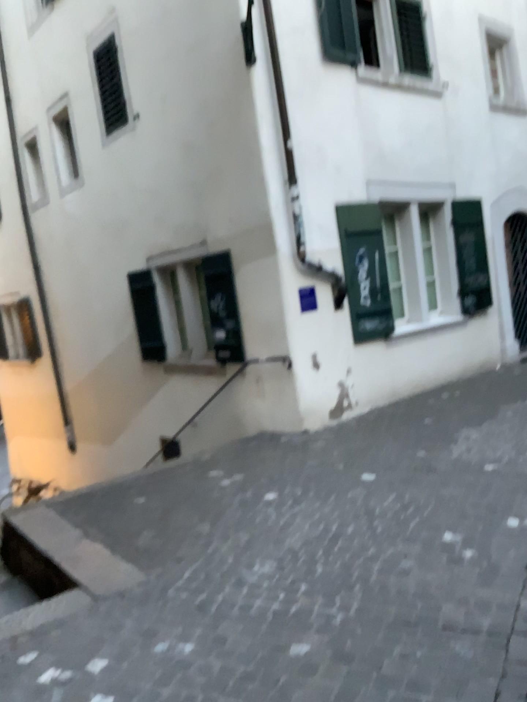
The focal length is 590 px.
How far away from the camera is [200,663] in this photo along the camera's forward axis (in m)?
2.57

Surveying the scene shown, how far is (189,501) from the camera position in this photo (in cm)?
488

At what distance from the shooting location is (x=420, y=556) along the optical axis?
342 cm

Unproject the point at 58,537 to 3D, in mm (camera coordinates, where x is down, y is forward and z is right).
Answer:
(1473, 4488, -1551)

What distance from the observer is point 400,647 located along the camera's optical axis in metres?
2.54

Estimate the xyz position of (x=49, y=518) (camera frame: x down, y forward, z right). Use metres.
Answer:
(1.47, 4.97, -1.79)

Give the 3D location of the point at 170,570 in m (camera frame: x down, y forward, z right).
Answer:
(1.39, 3.63, -0.56)

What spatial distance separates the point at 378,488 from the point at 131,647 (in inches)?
94.7

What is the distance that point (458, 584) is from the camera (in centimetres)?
307

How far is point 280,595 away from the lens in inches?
123

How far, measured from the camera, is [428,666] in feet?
7.87

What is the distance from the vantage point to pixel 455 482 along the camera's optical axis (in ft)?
15.0

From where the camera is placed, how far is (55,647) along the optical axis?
288cm

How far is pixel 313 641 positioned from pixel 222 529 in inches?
63.3
